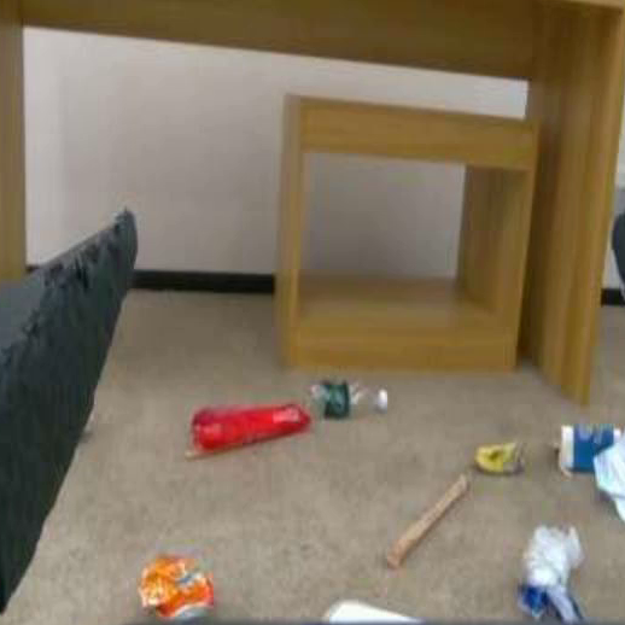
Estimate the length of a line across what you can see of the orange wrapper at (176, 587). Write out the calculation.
Actual span: about 8.5 cm
Endpoints: (140, 587), (212, 587)
Span in the image = 212 - 140 = 72 px
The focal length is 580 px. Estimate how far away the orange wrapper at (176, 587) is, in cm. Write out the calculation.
Depth = focal length * actual span / span in the image = 580 * 8.5 / 72 = 68.5 cm
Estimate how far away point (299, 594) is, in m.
0.761
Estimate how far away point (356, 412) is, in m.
1.176
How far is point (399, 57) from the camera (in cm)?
150.4
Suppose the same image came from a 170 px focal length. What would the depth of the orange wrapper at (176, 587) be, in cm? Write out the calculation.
Depth = focal length * actual span / span in the image = 170 * 8.5 / 72 = 20.1 cm
